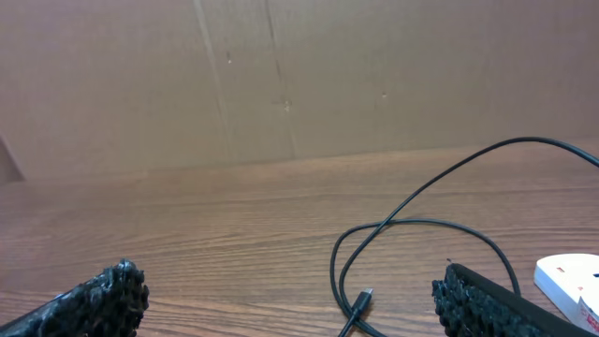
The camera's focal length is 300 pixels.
Depth of the white adapter at (566, 271) from the viewer? Tell me briefly.
Answer: Relative to the camera, the white adapter at (566, 271) sits at a depth of 26.5 cm.
gripper to the white adapter at (566, 271): go left or go right? Tell me briefly.
Answer: The white adapter at (566, 271) is positioned to the gripper's right.
